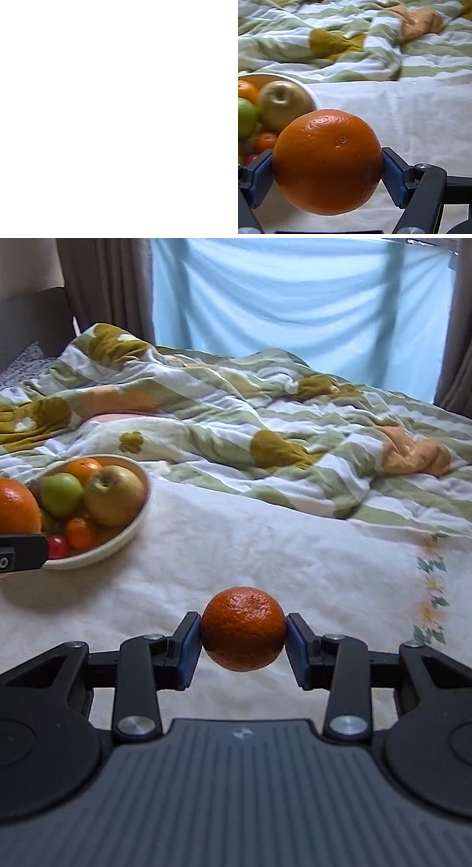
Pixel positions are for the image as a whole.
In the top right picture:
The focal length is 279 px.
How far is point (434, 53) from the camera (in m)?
0.85
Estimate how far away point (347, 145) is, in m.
0.12
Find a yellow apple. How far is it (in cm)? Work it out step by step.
Position in the image: (284, 105)
Edges: (259, 117), (303, 88)
Apparent span = sqrt((303 - 259)^2 + (117 - 88)^2) = 53 px
Real span: about 6.8 cm
Depth = focal length * real span / apparent span = 279 * 6.8 / 53 = 35.8 cm
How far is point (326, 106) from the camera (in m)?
0.41
